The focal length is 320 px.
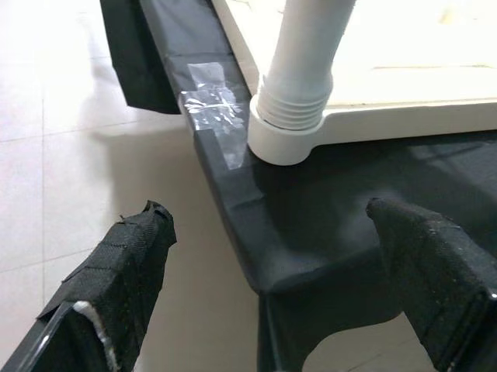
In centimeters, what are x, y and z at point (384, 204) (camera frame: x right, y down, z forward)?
(4.2, 0.6, 9.9)

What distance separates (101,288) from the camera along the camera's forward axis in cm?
6.2

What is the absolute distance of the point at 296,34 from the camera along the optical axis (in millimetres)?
180

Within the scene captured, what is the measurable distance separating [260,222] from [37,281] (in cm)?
83.4

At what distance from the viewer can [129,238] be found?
0.077 meters

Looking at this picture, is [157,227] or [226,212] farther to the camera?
[226,212]

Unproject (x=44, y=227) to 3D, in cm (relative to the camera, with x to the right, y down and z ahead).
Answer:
(-58.3, 11.8, 88.4)

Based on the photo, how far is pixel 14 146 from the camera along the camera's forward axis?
3.338ft

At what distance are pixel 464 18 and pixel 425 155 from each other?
27.5 centimetres

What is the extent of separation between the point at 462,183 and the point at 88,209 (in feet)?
3.064

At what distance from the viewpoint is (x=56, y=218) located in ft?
2.957

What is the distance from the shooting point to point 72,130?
1.082 metres

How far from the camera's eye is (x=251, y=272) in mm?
209

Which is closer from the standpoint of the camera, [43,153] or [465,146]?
[465,146]

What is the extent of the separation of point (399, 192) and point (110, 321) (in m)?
0.238

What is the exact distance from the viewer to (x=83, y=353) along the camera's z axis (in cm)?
6.1
